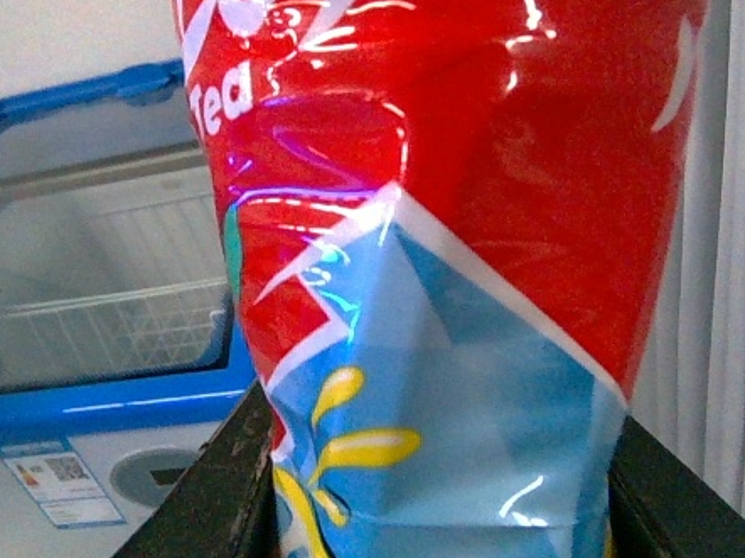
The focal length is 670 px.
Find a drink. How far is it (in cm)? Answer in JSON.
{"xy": [445, 145], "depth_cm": 6.0}
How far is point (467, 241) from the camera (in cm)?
6.1
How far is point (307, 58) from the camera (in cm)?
6.3
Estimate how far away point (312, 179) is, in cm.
6.4
